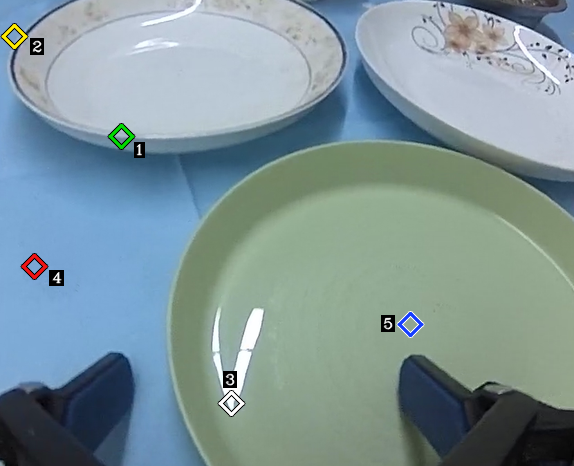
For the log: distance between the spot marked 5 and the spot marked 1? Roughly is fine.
roughly 0.13 meters
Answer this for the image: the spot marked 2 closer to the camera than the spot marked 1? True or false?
false
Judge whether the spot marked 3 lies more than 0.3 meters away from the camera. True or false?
false
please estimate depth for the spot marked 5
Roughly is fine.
roughly 0.18 meters
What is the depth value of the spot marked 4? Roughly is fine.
roughly 0.18 meters
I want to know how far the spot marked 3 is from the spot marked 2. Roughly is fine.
roughly 0.29 meters
